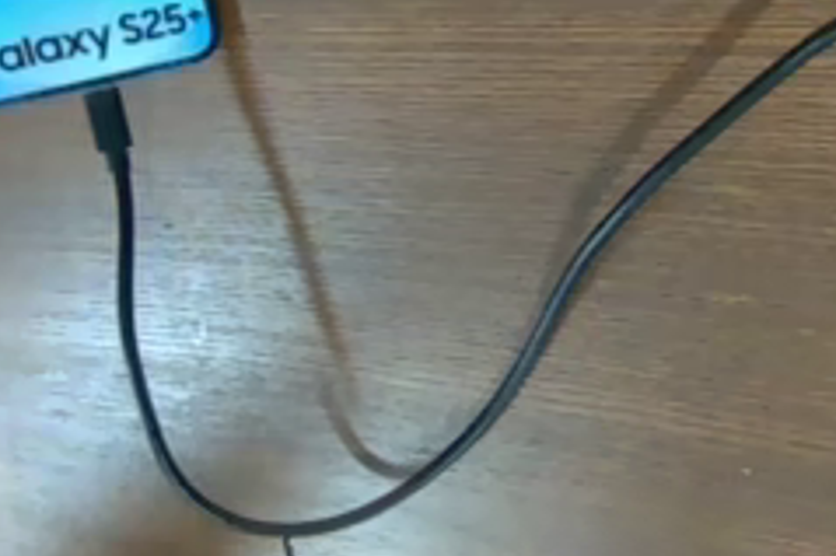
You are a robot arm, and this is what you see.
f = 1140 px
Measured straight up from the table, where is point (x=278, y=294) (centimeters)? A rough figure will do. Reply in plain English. Relative to the table, the height of point (x=278, y=294) is 0 centimetres.
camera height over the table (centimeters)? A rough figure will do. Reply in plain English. The camera is 27 centimetres above the table.
